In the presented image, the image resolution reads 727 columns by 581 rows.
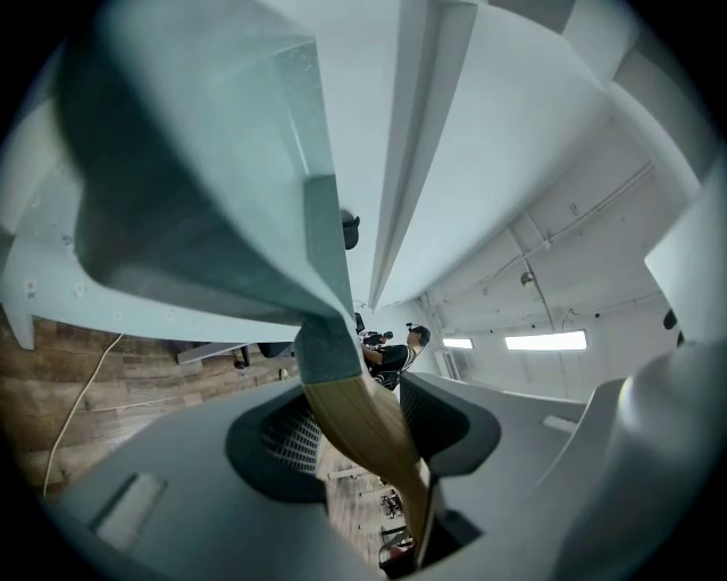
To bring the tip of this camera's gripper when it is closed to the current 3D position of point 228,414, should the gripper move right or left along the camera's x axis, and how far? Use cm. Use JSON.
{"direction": "left", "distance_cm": 6.4}

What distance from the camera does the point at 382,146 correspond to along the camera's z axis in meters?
0.651

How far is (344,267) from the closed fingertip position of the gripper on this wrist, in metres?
0.089

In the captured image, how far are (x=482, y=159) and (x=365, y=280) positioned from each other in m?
2.077

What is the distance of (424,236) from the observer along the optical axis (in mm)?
1356

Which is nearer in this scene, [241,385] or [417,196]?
[417,196]

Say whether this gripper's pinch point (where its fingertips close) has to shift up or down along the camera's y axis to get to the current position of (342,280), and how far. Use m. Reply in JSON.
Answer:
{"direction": "up", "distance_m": 0.063}

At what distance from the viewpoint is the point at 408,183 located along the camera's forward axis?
896 millimetres

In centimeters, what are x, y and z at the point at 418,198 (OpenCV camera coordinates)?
(32.5, -52.7, 86.7)

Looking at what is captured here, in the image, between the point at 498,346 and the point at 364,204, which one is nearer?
the point at 364,204

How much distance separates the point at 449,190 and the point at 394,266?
3.335ft

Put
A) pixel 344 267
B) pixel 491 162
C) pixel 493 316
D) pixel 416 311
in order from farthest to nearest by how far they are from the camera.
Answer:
pixel 416 311, pixel 493 316, pixel 491 162, pixel 344 267

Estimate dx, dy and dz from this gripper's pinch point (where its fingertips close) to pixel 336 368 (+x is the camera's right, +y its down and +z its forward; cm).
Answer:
(-1.9, -1.7, -3.3)

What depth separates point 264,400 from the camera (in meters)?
0.068

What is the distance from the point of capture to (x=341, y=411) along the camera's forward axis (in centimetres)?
7.1

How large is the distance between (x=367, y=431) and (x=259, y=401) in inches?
2.09

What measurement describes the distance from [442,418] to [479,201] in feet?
4.973

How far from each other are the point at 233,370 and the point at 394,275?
193.0cm

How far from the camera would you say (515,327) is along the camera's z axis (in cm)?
217.4

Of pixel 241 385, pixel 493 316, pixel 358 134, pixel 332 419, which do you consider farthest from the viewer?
pixel 493 316

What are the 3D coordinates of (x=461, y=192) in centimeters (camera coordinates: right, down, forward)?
(63.5, -62.5, 89.9)

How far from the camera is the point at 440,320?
4.525 m

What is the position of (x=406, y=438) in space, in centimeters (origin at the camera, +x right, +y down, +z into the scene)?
(2.3, 7.4, 6.9)

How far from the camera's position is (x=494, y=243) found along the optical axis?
206.0 centimetres

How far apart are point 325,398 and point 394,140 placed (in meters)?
0.945

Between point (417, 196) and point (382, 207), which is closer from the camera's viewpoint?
point (417, 196)

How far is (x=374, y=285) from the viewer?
2962 mm
